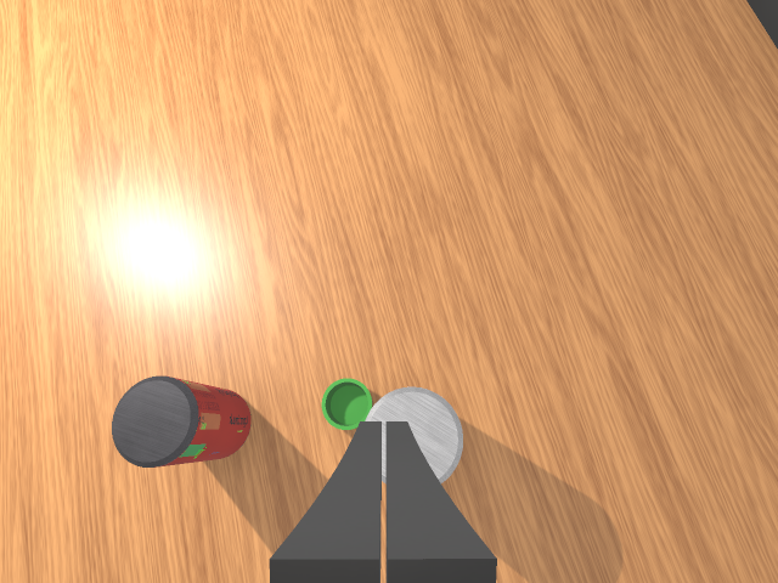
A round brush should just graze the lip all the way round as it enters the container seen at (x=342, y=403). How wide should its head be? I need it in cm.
4 centimetres

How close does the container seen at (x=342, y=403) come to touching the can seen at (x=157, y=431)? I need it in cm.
7 centimetres

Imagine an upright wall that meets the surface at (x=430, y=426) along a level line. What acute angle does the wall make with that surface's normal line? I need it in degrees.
0 deg

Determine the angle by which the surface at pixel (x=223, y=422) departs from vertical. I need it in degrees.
0 deg

